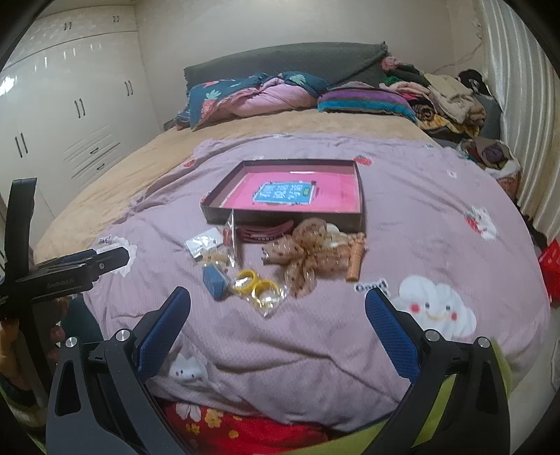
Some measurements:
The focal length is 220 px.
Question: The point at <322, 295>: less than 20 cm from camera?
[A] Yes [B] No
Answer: B

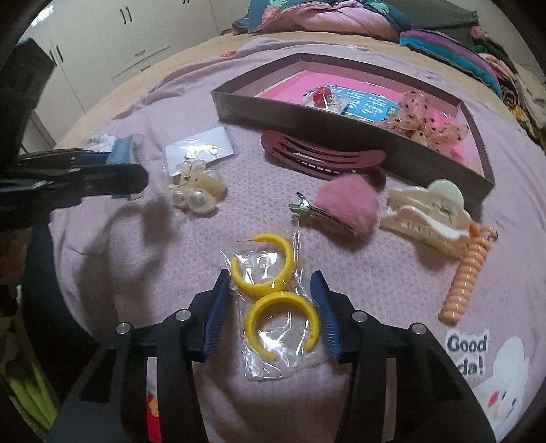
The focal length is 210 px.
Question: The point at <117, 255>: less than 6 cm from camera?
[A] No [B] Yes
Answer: A

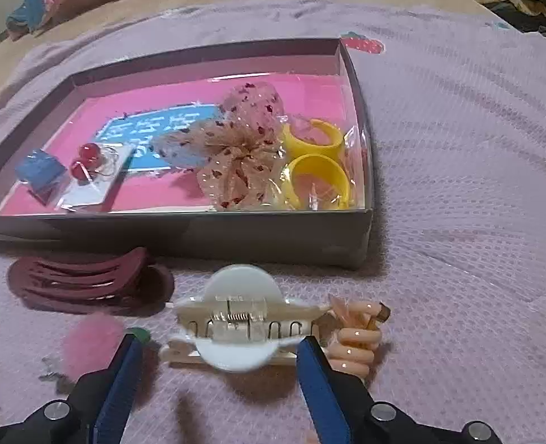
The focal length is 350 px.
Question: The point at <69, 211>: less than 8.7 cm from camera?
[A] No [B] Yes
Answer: A

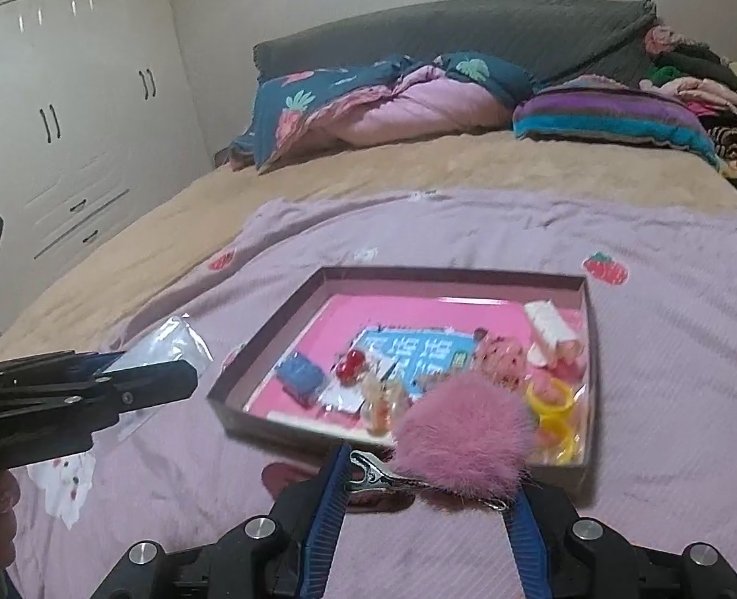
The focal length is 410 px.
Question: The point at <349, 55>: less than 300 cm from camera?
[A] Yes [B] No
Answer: A

